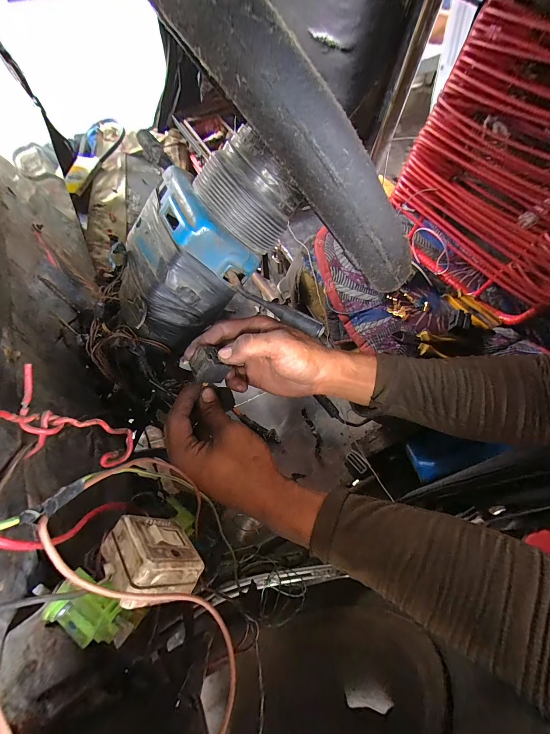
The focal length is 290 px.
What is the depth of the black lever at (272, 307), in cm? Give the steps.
Endpoints: (226, 277), (323, 335)
Physical size ≈ 11.3 cm
Size in the image = sqrt((323 - 226)^2 + (335 - 277)^2) = 113 px
Depth = focal length * physical size / size in the image = 290 * 11.3 / 113 = 29.0 cm
